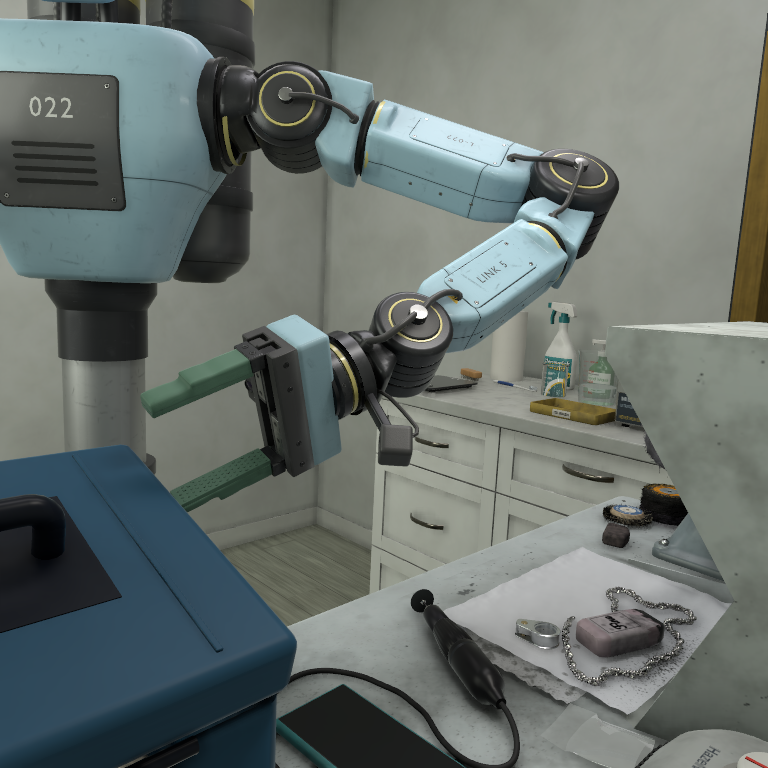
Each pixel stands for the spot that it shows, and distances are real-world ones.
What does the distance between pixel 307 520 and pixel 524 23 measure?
2307 millimetres

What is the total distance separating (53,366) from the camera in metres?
2.360

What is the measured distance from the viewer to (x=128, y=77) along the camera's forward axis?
0.688m

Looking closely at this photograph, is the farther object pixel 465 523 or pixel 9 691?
pixel 465 523

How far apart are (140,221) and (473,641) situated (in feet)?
1.810

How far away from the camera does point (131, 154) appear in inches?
27.58

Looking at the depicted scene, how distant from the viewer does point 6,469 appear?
0.413 meters

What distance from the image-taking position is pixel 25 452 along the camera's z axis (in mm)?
2339

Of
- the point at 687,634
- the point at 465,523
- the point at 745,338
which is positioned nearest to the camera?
the point at 745,338

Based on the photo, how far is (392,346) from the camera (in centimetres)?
52.6

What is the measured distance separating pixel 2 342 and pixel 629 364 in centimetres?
229.4

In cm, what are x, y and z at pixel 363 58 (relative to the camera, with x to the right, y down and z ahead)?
(-8.7, -138.4, 282.1)

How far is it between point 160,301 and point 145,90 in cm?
200.4

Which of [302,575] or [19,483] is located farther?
[302,575]

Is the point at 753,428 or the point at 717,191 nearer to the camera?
the point at 753,428

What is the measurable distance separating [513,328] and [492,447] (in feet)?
1.972

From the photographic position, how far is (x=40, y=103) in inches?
27.12

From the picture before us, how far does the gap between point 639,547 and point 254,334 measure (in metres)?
0.613

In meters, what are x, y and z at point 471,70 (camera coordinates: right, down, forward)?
(0.318, -1.141, 2.414)

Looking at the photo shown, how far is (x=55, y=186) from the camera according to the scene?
71.1 cm

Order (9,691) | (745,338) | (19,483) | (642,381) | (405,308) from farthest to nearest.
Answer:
(405,308) > (642,381) > (745,338) > (19,483) > (9,691)

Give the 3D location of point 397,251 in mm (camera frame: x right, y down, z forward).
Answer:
(56, -551, 2761)

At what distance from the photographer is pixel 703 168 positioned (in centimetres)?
185.8
